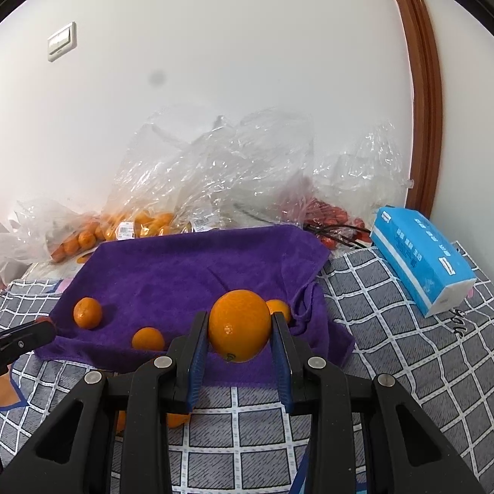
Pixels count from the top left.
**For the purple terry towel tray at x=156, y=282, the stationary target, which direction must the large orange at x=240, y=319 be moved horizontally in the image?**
Left.

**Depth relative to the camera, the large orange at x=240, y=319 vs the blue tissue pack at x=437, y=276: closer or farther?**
Closer.

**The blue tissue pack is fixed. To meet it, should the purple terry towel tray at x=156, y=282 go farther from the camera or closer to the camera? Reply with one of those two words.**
Closer.

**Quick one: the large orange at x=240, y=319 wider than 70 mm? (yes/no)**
No.

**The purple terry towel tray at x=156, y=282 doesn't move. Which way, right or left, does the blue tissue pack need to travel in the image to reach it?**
Left.

